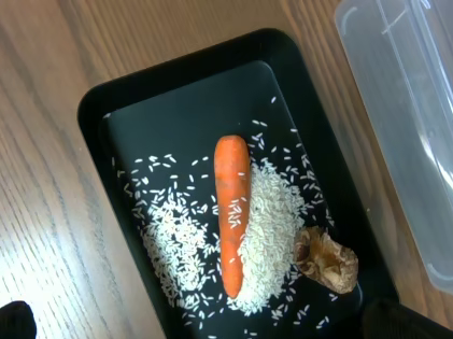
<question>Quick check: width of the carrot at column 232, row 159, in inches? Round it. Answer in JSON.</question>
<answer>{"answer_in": 1}</answer>
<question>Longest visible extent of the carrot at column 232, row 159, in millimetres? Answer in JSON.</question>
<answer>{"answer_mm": 129}</answer>
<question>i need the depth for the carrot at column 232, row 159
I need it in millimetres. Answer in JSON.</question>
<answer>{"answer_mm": 287}</answer>
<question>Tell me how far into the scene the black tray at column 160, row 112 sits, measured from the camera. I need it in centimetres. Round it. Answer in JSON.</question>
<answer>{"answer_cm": 30}</answer>
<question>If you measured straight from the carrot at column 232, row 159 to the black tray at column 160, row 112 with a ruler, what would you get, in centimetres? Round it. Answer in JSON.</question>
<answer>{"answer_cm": 8}</answer>
